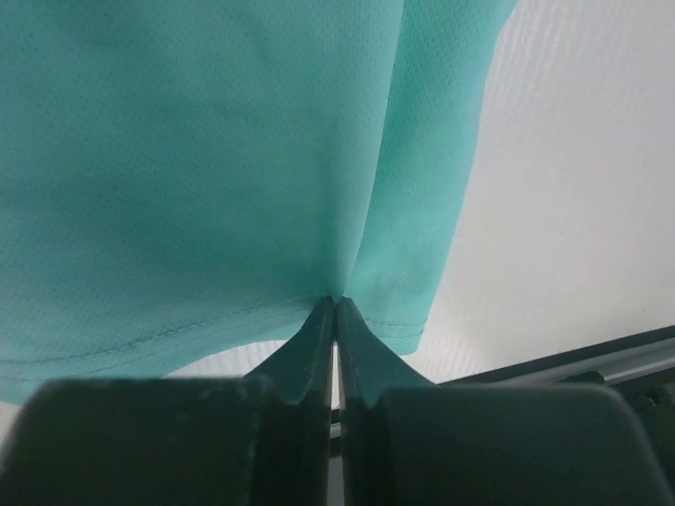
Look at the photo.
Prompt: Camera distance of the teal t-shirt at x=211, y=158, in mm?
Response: approx. 116 millimetres

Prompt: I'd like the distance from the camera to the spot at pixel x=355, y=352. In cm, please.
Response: approx. 9.3 centimetres

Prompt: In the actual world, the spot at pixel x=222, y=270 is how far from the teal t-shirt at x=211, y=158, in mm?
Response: approx. 37 millimetres

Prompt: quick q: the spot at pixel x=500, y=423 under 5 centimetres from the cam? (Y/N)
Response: Y

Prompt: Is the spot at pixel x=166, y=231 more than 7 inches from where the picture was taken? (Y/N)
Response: N

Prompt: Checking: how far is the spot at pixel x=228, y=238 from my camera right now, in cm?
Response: approx. 12.9 centimetres

